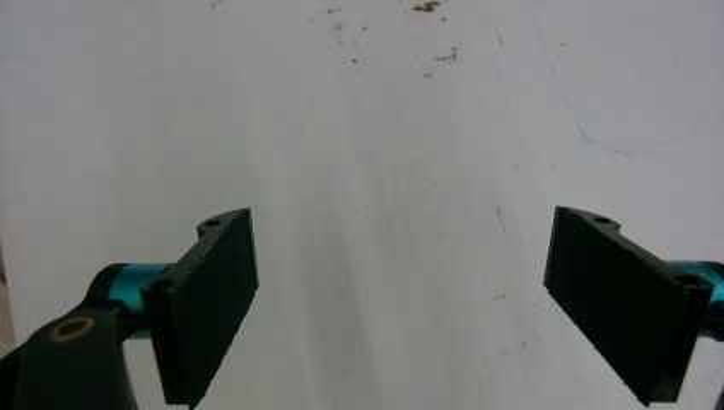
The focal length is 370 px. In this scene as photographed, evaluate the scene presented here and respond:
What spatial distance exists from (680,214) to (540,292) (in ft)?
0.324

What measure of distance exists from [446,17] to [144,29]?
168 mm

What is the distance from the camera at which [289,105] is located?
197 mm

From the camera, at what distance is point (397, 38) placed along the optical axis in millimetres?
211

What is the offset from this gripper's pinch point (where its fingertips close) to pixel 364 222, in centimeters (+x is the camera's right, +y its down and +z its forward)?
(-0.7, 0.3, 7.7)

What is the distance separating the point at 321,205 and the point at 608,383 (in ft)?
0.563

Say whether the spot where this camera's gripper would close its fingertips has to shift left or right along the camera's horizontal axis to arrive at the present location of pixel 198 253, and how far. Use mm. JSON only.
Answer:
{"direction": "left", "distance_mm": 43}

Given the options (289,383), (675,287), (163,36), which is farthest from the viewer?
(163,36)

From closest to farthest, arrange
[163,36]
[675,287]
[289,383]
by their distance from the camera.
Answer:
[675,287]
[289,383]
[163,36]

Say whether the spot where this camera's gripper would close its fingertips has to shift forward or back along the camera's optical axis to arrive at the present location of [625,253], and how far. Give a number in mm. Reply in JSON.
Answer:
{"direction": "back", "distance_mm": 34}

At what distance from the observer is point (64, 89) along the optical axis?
0.613 ft

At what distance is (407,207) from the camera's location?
19.4 cm

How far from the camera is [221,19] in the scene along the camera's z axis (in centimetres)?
20.2

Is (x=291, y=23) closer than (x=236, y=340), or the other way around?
(x=236, y=340)

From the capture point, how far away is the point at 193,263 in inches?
2.88

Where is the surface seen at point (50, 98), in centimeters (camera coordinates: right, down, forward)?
(-15.7, -5.3, 18.5)

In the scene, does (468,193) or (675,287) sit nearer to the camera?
(675,287)

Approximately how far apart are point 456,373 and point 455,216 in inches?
3.06

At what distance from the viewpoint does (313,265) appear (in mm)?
183

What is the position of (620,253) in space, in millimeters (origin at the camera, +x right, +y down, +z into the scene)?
(56, 11, 79)

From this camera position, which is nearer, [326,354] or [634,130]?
[326,354]

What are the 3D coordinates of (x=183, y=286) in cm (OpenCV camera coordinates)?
(-3.2, 1.5, 6.7)

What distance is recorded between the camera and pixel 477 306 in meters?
0.188

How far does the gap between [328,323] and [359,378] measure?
29 mm

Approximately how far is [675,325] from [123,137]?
0.220 meters

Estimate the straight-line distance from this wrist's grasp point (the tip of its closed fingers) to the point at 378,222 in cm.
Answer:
7.8

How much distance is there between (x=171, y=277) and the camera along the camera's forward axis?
0.069 metres
